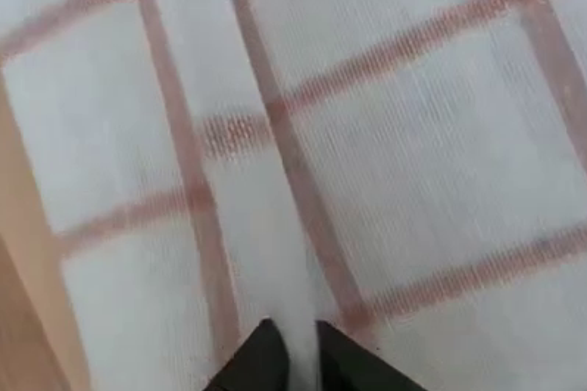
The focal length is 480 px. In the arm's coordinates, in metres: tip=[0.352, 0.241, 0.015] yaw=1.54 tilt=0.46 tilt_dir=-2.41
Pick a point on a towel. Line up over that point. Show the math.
Towel: at (296, 309)
Spot straight below the gripper: (319, 330)
Gap right in the picture ≈ -0.006 m
Gap up in the picture ≈ 0.006 m
Picture right, in the arm's axes = (cos(yaw), sin(yaw)) = (cos(1.54), sin(1.54)) = (0.031, 1.000)
Picture up, in the arm's axes = (-sin(yaw), cos(yaw)) = (-1.000, 0.031)
Move = gap right * picture right + gap up * picture up = -0.006 * (0.031, 1.000) + 0.006 * (-1.000, 0.031) = (-0.006, -0.006) m
Goal = tip + move = (0.352, 0.241) + (-0.006, -0.006) = (0.346, 0.235) m
Distance to move = sqrt((-0.006)^2 + (-0.006)^2) = 0.008 m
Lined up already (within 0.02 m)? 0.008 < 0.02, so yes
